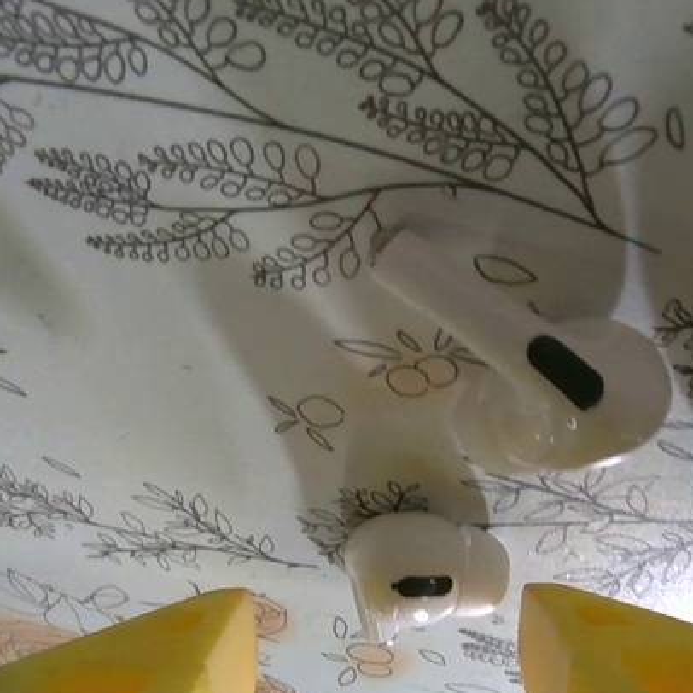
The floral table at pixel (86, 398) sits 8.9 cm from the camera.
Of the smaller earbud at pixel (424, 579) and the glossy stemmed white earbud at pixel (533, 378), the more distant from the viewpoint is the smaller earbud.
The smaller earbud at pixel (424, 579) is roughly 1.4 cm across.
Measured end to end, the smaller earbud at pixel (424, 579) is approximately 2.3 cm.
